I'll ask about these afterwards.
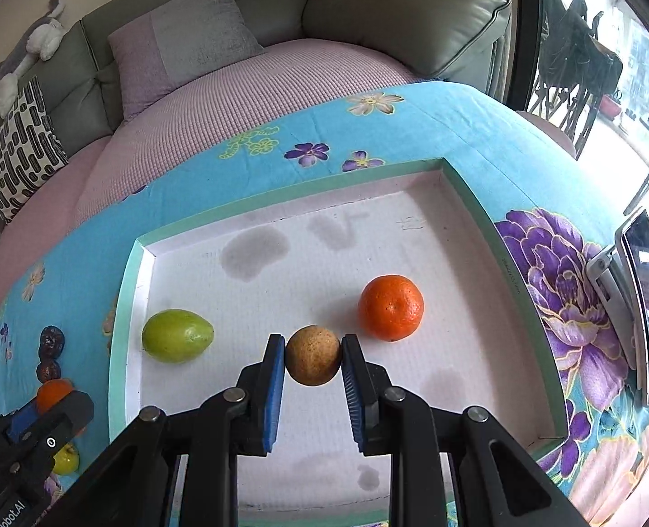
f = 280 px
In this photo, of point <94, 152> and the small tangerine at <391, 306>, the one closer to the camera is the small tangerine at <391, 306>.
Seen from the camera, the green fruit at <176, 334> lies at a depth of 159 millimeters.
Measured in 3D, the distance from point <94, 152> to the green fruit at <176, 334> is 840 millimeters.
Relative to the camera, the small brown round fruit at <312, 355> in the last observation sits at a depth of 111 millimeters.
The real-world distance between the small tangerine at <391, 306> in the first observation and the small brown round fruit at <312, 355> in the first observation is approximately 59 millimeters.
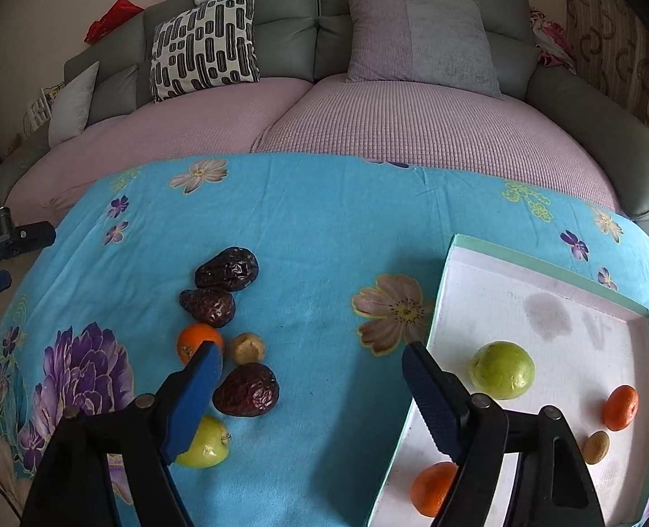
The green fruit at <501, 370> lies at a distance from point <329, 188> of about 247 millimeters.
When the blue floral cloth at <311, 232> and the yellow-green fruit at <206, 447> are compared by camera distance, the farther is the blue floral cloth.
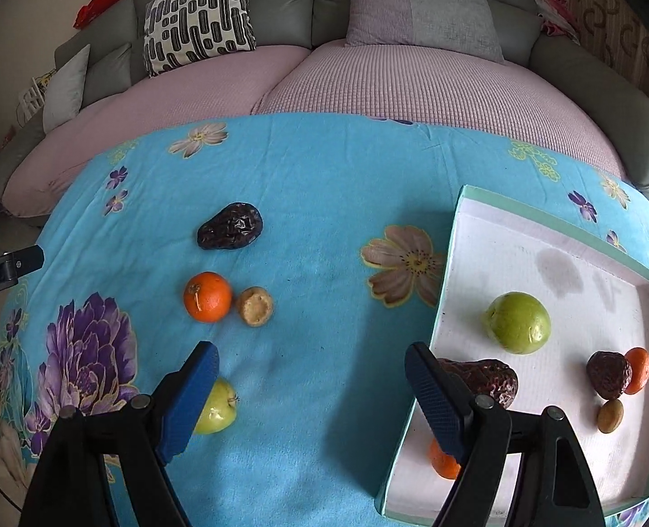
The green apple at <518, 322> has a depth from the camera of 131 millimeters.
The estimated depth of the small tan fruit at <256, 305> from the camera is 175 millimeters.
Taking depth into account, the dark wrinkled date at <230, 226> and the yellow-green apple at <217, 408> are 134 millimeters apart.
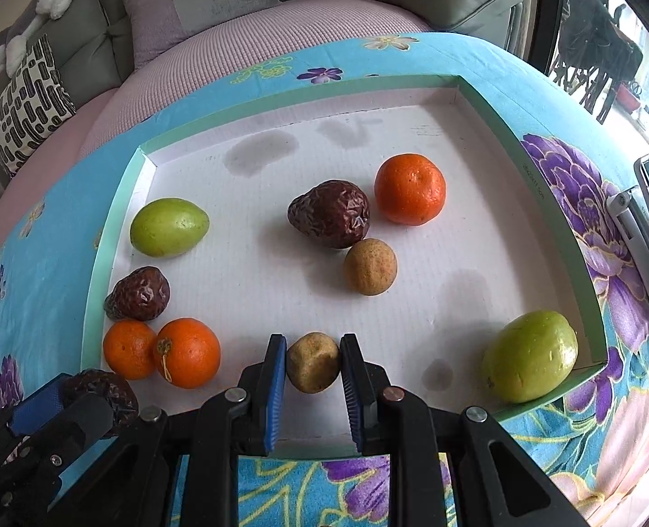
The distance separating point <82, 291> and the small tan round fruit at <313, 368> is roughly 222 millimeters.
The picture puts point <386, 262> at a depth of 124 millimeters.
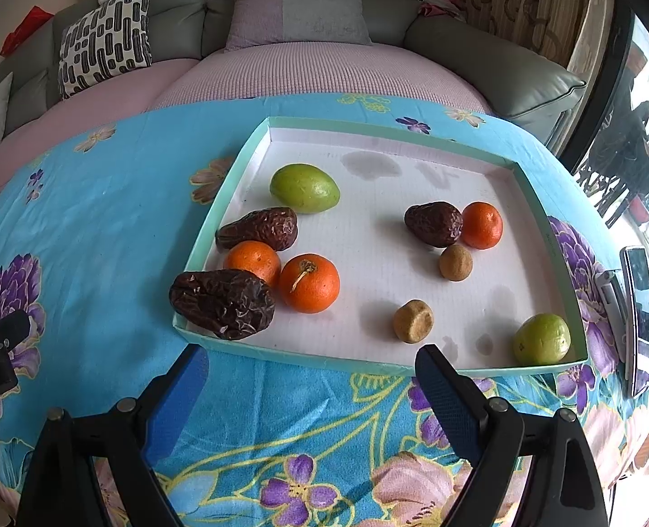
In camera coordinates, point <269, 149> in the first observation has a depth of 303 millimeters.
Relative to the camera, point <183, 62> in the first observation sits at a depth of 490 millimeters.
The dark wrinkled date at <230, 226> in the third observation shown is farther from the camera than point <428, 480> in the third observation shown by 89 millimeters.
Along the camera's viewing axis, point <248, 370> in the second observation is 157 millimeters out.
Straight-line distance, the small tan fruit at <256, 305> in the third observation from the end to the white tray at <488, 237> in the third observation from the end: 191 millimeters.
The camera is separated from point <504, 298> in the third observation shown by 143 millimeters.
